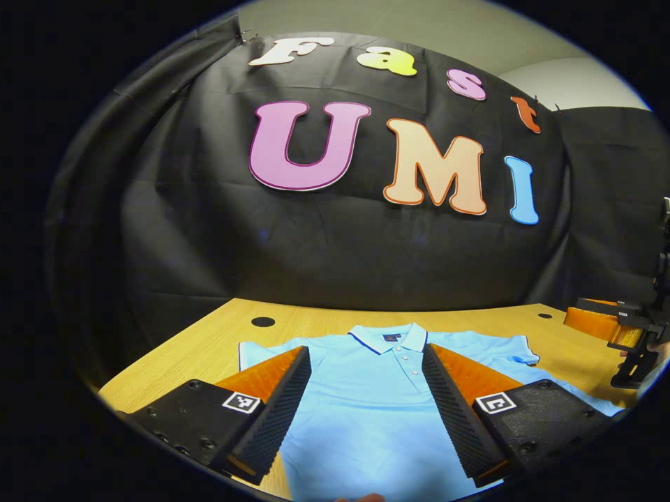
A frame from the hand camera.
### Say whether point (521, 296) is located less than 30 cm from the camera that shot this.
No.

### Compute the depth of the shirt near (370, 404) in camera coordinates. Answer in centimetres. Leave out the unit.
19.6

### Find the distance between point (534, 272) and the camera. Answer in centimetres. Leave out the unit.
53.3

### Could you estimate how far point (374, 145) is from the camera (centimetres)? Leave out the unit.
53.5

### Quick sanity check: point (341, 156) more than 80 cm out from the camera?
No.

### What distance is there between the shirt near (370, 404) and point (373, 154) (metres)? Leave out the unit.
0.602

